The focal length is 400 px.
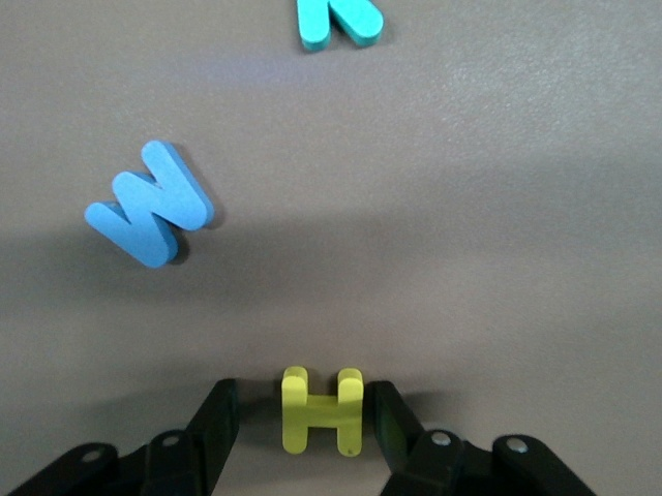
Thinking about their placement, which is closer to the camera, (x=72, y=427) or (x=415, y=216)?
(x=415, y=216)

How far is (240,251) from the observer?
0.14 meters

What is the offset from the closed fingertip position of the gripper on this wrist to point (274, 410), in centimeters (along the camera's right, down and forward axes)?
(-1.2, 0.2, -1.1)

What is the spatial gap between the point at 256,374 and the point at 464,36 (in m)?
0.14

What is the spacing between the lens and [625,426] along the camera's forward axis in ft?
0.48

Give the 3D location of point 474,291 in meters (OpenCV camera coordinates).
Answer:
(0.049, 0.015, 0.140)

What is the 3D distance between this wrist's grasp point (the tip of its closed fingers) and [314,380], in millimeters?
18

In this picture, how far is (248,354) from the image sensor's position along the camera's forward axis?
14.9 cm

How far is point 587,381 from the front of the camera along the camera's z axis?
143mm

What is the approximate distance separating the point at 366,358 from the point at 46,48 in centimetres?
15.4

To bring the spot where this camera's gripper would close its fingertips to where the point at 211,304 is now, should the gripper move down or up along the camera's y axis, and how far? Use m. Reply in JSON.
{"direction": "up", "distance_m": 0.040}

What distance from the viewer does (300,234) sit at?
0.458ft

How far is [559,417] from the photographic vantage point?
0.481 feet

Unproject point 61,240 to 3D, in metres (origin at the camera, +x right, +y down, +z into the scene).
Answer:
(-0.100, -0.003, 0.145)

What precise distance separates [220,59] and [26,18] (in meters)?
0.07

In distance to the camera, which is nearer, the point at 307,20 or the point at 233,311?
the point at 307,20

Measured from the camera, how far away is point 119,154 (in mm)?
138

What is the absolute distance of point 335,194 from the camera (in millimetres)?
136

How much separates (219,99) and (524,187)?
10.6cm

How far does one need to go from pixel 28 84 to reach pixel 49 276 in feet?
0.22

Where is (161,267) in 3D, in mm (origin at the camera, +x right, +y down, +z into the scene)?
(-62, 6, 145)

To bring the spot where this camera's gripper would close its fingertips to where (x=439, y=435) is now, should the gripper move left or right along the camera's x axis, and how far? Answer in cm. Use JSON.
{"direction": "right", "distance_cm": 4.1}

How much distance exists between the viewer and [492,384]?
14.6 centimetres

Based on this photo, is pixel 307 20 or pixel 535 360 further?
pixel 535 360

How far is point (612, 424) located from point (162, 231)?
0.18 m
